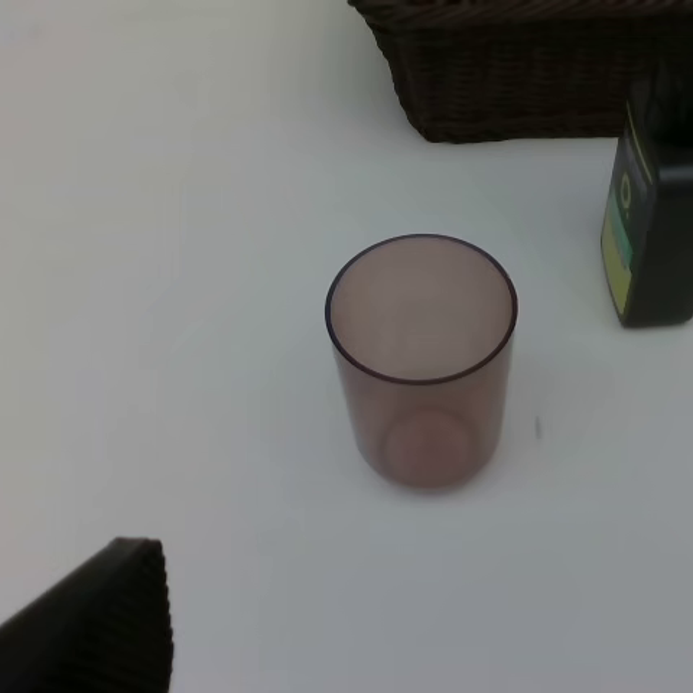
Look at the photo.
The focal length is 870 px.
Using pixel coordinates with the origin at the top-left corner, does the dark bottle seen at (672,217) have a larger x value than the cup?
yes
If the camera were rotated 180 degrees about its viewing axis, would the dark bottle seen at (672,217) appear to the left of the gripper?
yes
